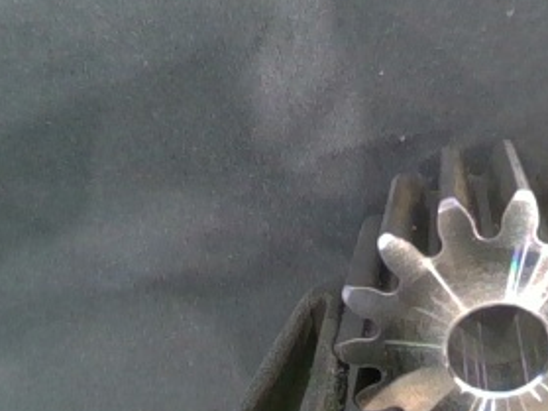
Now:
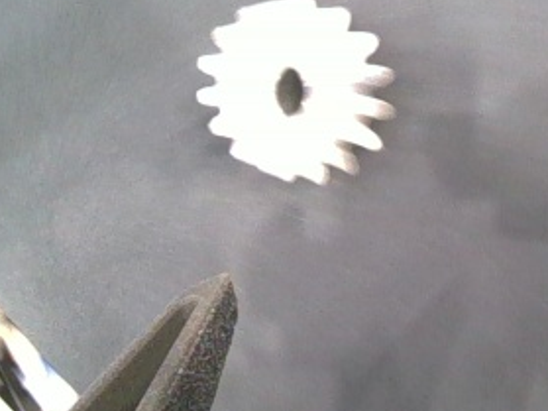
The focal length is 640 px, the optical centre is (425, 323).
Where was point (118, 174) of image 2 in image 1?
[161, 306]
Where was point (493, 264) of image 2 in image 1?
out of view
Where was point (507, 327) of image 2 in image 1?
out of view
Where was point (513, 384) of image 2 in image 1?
out of view
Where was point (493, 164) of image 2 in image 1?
out of view
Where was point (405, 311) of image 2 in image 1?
out of view
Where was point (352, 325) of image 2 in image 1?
out of view
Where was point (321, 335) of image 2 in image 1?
out of view
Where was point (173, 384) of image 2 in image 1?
on the gripper
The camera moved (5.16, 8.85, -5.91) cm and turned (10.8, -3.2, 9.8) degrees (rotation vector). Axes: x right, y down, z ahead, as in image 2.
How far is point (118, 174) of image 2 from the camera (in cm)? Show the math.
Same point in image 1: (161, 306)
Lens distortion: small
Corrected for the turn = (161, 306) rotated by (-10.8, 3.2, -9.8) degrees = (209, 469)
Disparity in y = 469 − 174 = 295 px
Pixels from centre = 469 − 323 = 146 px
Depth = (focal length × move down − pixels from centre × move ahead) ÷ disparity = (640 × 8.85 − 146 × (-5.91)) ÷ 295 = (5664 − (-862.86)) ÷ 295 = 6526.86 ÷ 295 = 22.1 cm
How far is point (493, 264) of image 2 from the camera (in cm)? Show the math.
Same point in image 1: out of view, so can't triangulate
Depth ≈ 23.3 cm
